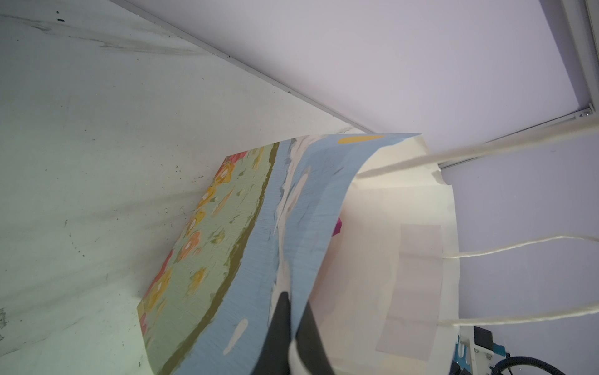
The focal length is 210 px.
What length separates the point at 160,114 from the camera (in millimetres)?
317

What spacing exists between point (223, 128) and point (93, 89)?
17.0cm

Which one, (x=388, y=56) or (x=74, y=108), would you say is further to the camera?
(x=388, y=56)

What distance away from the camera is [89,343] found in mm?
222

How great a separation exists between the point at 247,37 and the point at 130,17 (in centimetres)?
18.3

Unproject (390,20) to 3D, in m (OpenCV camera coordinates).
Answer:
(0.165, -0.265, 0.362)

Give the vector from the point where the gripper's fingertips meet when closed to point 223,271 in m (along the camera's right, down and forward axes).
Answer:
(-0.048, 0.004, 0.046)

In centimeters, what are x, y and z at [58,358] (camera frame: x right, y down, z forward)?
(-23.6, 16.2, 20.9)

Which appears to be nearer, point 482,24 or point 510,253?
point 482,24

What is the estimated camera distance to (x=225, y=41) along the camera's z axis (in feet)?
1.325

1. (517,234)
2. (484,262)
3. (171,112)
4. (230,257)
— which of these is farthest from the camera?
(484,262)

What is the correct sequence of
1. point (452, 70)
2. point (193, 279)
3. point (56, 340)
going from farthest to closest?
point (452, 70) > point (56, 340) > point (193, 279)

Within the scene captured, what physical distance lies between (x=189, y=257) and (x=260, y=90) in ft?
1.114

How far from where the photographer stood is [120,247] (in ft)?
0.836

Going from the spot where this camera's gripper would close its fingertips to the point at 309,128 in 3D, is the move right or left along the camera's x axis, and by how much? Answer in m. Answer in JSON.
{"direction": "right", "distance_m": 0.033}

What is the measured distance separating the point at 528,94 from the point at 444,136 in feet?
0.634

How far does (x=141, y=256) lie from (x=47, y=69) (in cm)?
24.5

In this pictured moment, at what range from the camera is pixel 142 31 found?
0.333 m

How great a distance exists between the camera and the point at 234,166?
0.261m

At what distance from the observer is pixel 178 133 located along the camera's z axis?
0.325m

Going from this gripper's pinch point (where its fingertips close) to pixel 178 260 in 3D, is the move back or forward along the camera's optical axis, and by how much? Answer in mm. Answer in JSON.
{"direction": "forward", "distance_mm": 114}

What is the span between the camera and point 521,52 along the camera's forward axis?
40.8 cm

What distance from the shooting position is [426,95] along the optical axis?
51.6cm

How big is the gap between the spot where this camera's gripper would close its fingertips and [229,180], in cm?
17.9

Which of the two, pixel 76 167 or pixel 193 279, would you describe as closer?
pixel 193 279

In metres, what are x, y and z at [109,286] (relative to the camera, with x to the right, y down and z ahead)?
(-0.213, 0.109, 0.241)

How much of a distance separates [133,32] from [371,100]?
1.621 feet
